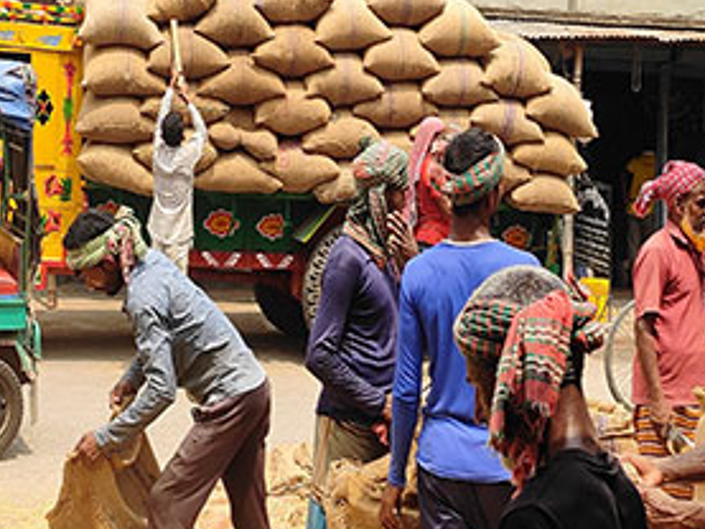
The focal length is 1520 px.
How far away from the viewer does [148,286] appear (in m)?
5.03

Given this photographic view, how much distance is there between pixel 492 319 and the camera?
117 inches

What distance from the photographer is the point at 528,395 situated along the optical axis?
280 cm

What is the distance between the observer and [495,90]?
11881 mm

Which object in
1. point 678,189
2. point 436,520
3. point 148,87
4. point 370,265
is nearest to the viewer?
point 436,520

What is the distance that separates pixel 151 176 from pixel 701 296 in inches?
228

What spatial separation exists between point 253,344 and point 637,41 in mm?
6006

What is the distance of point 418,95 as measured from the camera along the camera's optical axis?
11.6 meters

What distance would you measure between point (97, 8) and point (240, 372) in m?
6.23

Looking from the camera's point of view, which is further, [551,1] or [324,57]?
[551,1]

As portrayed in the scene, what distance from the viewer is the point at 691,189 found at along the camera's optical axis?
5.93m

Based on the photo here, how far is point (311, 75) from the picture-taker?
1139cm

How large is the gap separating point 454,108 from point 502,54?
1.98 feet

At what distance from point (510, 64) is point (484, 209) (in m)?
7.73

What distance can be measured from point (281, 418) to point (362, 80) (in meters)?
2.88

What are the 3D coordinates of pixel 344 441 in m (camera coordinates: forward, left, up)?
(5.14, 0.03, -0.60)

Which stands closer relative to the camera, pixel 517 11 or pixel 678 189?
pixel 678 189

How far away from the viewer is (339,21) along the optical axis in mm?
11340

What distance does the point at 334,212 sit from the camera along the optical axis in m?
11.5

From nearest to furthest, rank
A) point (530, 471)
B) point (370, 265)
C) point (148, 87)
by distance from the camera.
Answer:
1. point (530, 471)
2. point (370, 265)
3. point (148, 87)

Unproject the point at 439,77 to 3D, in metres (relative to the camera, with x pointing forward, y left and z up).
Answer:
(11.64, -0.66, 1.44)

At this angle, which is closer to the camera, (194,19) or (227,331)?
(227,331)

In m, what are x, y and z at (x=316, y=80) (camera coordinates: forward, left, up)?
(11.33, 0.27, 1.38)
